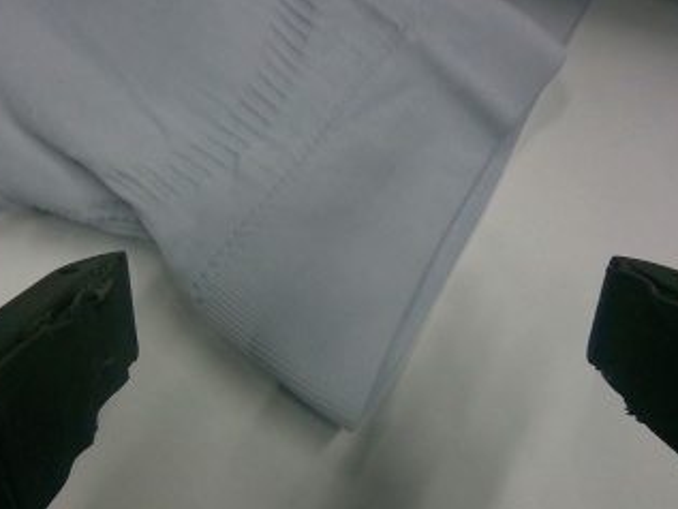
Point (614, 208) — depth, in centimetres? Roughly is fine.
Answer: Approximately 18 centimetres.
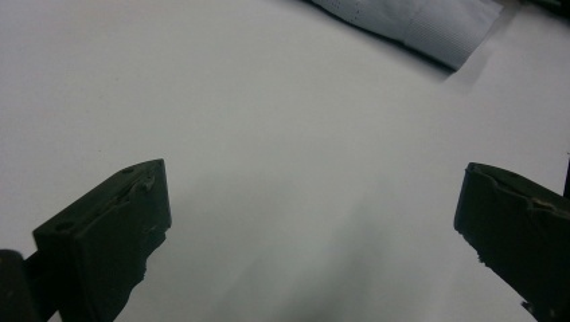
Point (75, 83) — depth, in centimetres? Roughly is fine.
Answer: Approximately 20 centimetres.
